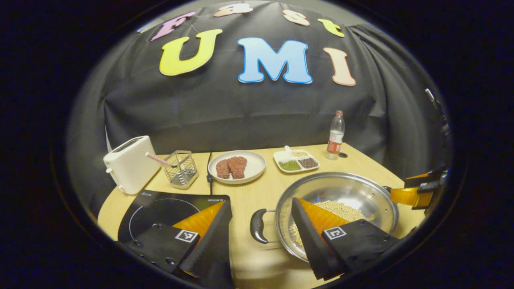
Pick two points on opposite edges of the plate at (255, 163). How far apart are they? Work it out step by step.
Real span: about 22.3 cm
Edge pixels: (207, 167), (265, 167)
Apparent span = 265 - 207 = 58 px
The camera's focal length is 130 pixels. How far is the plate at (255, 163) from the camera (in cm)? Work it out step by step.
Depth = focal length * real span / apparent span = 130 * 22.3 / 58 = 50.0 cm
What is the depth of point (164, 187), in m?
0.358
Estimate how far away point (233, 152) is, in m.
0.554
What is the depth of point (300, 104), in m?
0.578
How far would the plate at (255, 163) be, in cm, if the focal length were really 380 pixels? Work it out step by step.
Depth = focal length * real span / apparent span = 380 * 22.3 / 58 = 146.1 cm
